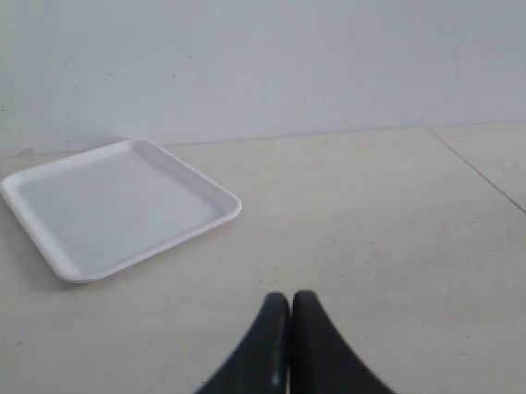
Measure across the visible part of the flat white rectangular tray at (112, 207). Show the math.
True size ≈ 19.7 cm
Opposite edges: (30, 238), (189, 166)
Size in the image = √((189 − 30)² + (238 − 166)²) = 175 px
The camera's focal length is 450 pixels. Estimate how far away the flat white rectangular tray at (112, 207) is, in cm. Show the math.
Distance from the camera = focal length × true size / size in the image = 450 × 19.7 / 175 = 50.7 cm
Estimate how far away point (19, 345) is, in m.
0.351
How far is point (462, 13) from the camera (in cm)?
64.4
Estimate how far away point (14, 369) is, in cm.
33.2
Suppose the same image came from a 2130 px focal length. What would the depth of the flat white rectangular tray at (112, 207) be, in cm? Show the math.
Distance from the camera = focal length × true size / size in the image = 2130 × 19.7 / 175 = 239.8 cm
